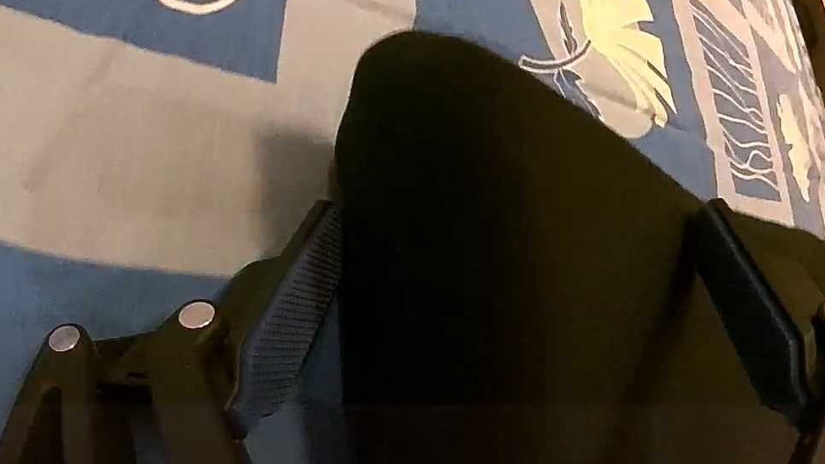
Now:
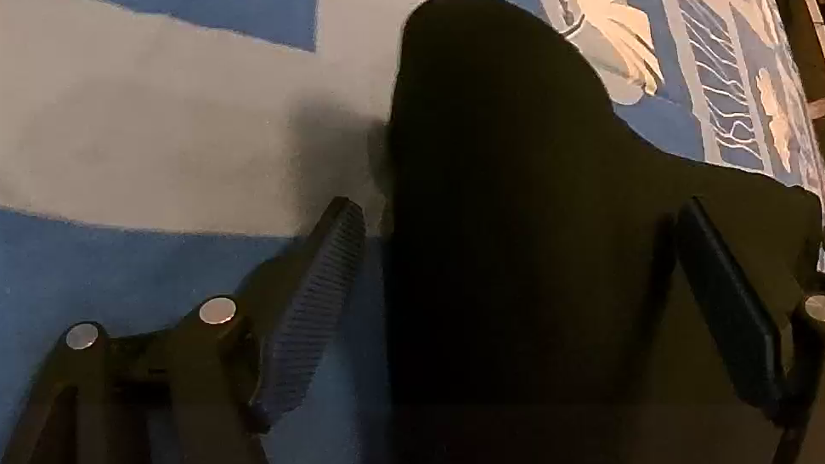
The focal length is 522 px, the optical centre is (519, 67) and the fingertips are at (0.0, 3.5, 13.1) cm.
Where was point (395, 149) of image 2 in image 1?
[344, 185]
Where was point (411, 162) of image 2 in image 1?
[366, 194]
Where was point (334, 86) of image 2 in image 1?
[292, 117]
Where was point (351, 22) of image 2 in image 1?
[317, 49]
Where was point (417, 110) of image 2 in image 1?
[374, 146]
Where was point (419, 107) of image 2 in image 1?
[376, 144]
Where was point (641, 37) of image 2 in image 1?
[652, 64]
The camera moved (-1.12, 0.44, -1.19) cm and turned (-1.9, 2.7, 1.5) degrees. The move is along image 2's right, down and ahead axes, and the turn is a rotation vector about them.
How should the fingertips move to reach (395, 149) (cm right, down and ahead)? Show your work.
In image 1: (344, 185)
Lens distortion: small
Corrected for the turn = (344, 185) rotated by (1.9, -2.7, -1.5) degrees = (321, 174)
Shift in x = 321 - 395 = -74 px
Pixels from centre = 321 - 519 = -198 px
Depth = (focal length * move right - pixels from centre * move ahead) / shift = (522 * (-1.12) - (-198) * (-1.19)) / (-74) = (-584.64 - 235.62) / (-74) = -820.26 / (-74) = 11.1 cm
Right of the camera = (x - centre x) * depth / focal length = (395 - 519) * 11.1 / 522 = -2.6 cm
Down from the camera = (y - centre y) * depth / focal length = (149 - 67) * 11.1 / 522 = 1.7 cm
Offset = (right, down, depth) - fingertips = (-2.6, 1.7, 11.1) - (0.0, 3.5, 13.1) = (-2.6, -1.8, -2.0) cm
Is that point where the fingertips would close? no
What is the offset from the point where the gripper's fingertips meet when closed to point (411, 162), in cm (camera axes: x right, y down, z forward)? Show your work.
In image 1: (366, 194)
Lens distortion: too large to triangulate
Depth by eye ≈ 11.3 cm
Right of the camera = (x - centre x) * depth / focal length = (411 - 519) * 11.3 / 522 = -2.3 cm
Down from the camera = (y - centre y) * depth / focal length = (162 - 67) * 11.3 / 522 = 2.1 cm
Offset = (right, down, depth) - fingertips = (-2.3, 2.1, 11.3) - (0.0, 3.5, 13.1) = (-2.3, -1.4, -1.8) cm
Is that point where the fingertips would close? maybe
